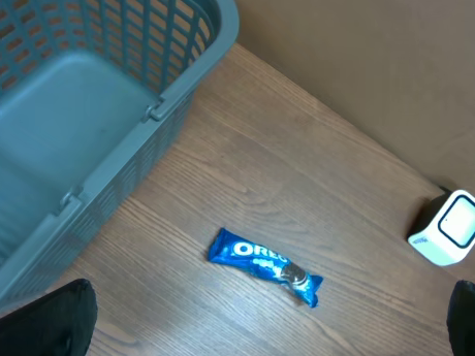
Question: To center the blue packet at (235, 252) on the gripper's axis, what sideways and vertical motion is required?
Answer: left 5.0 cm, then down 25.2 cm

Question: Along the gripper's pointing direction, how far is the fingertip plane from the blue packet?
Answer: 34.4 cm

